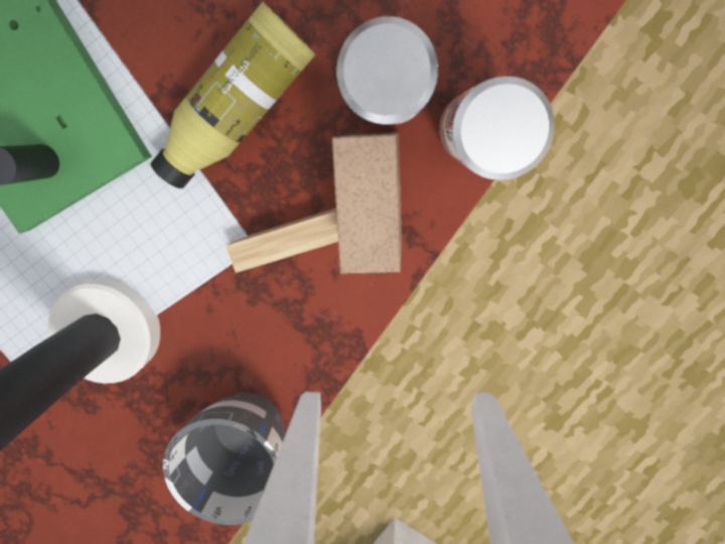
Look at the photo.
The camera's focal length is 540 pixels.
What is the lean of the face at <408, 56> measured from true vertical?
90°
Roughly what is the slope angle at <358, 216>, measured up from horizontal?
0°
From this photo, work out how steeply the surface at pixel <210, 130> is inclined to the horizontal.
22°
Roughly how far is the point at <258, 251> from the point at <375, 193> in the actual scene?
14 centimetres
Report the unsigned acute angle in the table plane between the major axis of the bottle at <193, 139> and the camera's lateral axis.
46°
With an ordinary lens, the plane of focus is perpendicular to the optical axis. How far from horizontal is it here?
16°
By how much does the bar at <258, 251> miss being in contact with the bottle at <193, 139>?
5 centimetres
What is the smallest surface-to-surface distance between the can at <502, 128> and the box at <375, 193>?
3 centimetres
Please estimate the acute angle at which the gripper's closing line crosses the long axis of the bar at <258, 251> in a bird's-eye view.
19°
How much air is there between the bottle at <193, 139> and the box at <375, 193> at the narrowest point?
5 centimetres
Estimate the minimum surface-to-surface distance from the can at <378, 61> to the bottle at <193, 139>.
3 centimetres
